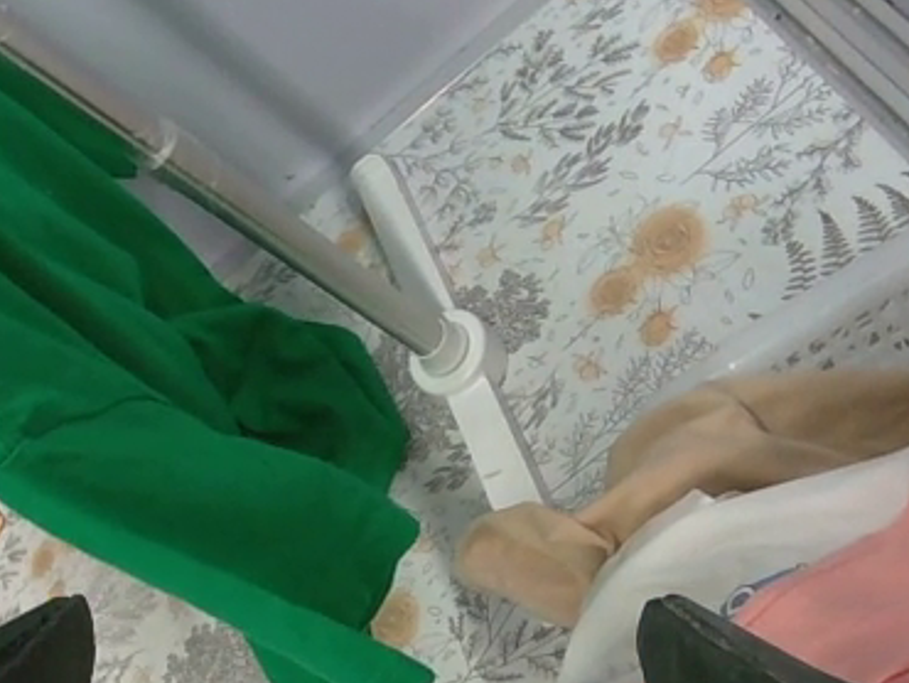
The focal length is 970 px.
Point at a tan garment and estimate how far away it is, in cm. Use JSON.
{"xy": [762, 431], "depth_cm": 38.2}
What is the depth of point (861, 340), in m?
0.41
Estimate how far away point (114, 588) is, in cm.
74.3
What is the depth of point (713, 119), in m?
0.57
